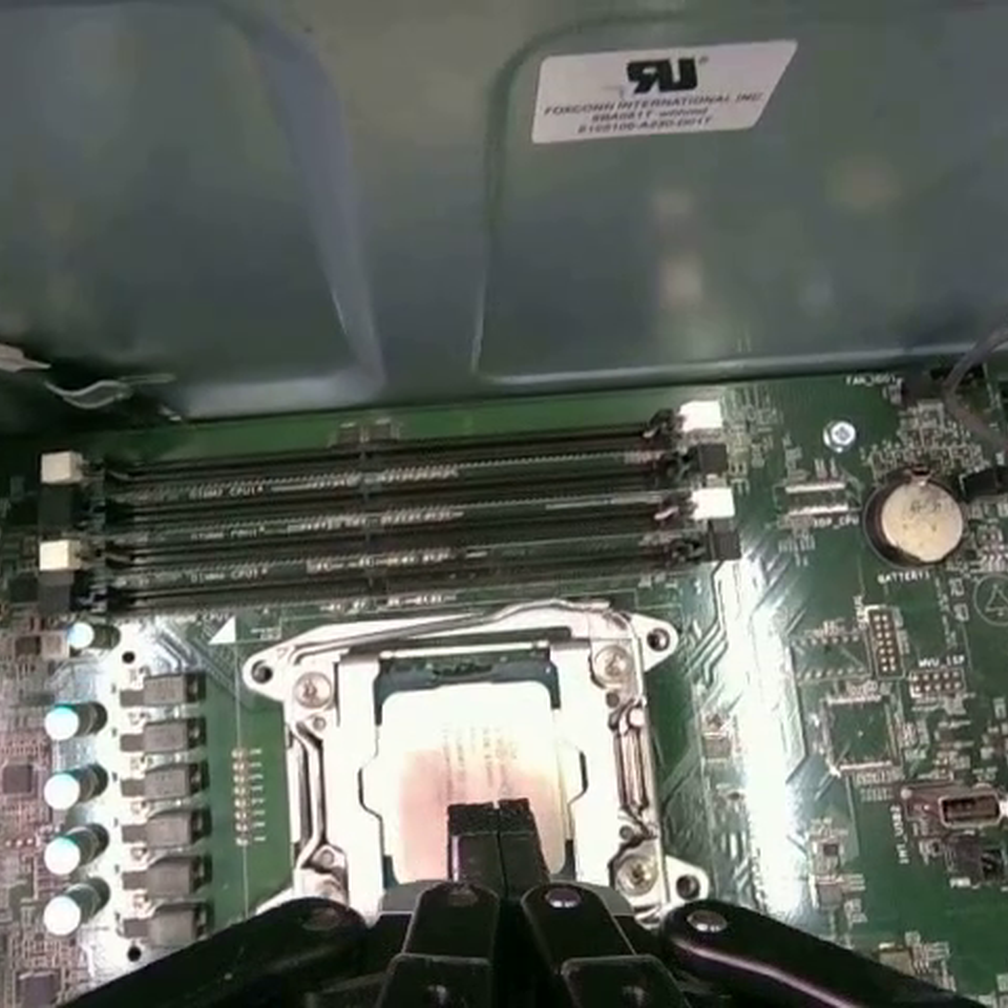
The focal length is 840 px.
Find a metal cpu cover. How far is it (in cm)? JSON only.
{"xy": [423, 715], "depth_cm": 18.8}
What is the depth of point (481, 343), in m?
0.180
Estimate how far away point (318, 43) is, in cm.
9.1
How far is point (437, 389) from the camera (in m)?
0.205
